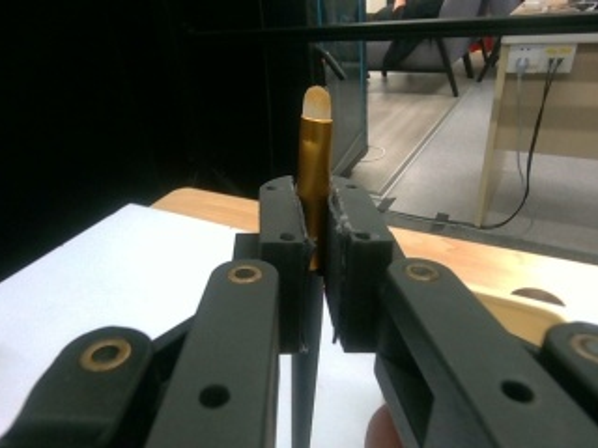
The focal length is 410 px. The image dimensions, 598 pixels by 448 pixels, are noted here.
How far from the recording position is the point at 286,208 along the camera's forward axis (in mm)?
99

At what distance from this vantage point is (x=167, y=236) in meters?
0.53

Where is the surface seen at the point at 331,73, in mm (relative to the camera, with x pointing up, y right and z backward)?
(591, 127, -1600)

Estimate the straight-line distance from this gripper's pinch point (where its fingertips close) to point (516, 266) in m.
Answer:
0.40

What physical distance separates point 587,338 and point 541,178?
88.16 inches

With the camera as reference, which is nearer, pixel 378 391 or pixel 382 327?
pixel 382 327

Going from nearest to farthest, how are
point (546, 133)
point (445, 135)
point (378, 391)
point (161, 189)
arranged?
point (378, 391)
point (546, 133)
point (161, 189)
point (445, 135)

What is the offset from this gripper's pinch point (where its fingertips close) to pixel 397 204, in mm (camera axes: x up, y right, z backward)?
(97, 448, -1789)

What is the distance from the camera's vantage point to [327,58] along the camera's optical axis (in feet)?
4.77

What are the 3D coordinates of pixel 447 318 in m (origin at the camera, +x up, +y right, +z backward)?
(-0.014, 0.023, -0.063)

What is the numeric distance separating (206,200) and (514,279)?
43.9 centimetres

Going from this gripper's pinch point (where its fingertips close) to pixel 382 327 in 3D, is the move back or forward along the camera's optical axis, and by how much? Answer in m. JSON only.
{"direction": "back", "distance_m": 0.029}

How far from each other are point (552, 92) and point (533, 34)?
17.36 inches

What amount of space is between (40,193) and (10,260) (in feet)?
0.65

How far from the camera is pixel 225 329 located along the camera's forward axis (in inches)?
2.37

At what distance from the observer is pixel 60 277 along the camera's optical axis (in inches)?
18.88

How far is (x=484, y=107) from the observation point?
288.8 cm

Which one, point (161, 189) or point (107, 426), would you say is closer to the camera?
point (107, 426)

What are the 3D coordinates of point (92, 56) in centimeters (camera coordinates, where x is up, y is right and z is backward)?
(49.4, -61.0, -116.4)

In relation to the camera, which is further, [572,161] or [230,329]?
[572,161]

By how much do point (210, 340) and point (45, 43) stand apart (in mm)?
1279

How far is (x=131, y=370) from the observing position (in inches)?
2.16

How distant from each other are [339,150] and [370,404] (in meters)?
1.65

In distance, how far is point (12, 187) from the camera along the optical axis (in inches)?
40.34

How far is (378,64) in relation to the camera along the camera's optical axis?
3245 mm

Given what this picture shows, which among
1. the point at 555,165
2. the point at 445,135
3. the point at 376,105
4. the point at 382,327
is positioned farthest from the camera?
the point at 376,105

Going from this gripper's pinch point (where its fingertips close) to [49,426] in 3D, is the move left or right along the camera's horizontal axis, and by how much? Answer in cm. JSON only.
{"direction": "left", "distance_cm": 3.3}
